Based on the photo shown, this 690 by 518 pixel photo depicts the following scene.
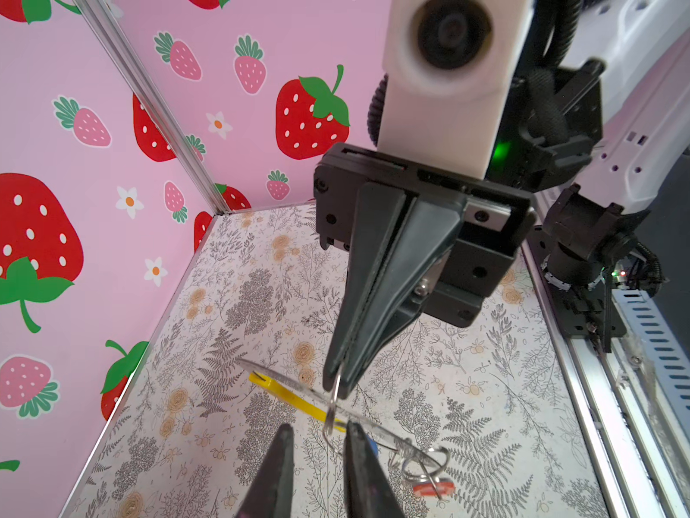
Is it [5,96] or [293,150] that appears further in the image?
[293,150]

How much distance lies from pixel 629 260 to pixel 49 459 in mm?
945

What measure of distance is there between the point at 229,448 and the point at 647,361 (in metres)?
0.573

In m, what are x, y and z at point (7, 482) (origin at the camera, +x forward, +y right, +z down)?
(0.356, -0.482, 0.297)

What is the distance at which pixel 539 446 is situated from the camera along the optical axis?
1.170ft

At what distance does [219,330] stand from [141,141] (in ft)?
1.435

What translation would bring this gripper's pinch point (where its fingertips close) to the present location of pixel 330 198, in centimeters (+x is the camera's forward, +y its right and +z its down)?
(5.7, 0.1, -8.3)

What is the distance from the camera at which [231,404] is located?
457 mm

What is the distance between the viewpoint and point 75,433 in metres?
0.442

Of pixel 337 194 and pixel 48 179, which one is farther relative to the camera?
pixel 48 179

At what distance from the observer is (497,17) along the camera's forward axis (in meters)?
0.083

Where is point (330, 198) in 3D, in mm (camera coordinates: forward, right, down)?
(149, -8, -28)

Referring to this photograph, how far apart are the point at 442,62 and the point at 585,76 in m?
0.174

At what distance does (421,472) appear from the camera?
0.359 meters

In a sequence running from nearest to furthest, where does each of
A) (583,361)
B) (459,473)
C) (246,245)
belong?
(459,473)
(583,361)
(246,245)

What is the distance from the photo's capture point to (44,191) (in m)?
0.438

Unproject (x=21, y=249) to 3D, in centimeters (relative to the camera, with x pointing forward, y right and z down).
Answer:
(40.1, -49.7, -1.5)

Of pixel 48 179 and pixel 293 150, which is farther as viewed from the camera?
pixel 293 150

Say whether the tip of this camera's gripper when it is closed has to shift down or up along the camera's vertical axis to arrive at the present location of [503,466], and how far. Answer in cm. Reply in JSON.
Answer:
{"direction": "down", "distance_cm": 17.5}

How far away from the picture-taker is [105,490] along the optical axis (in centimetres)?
40.5

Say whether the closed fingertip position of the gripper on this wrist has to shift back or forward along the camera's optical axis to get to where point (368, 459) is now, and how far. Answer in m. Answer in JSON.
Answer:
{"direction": "back", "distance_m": 0.017}

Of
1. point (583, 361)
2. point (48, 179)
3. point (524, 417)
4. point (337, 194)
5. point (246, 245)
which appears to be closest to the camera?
point (337, 194)

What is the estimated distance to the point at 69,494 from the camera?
1.385ft

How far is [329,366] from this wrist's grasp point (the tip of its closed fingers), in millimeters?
22

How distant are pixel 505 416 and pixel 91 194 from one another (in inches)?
29.78

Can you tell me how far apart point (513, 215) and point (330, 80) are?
56.9cm

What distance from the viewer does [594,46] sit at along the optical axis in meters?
0.217
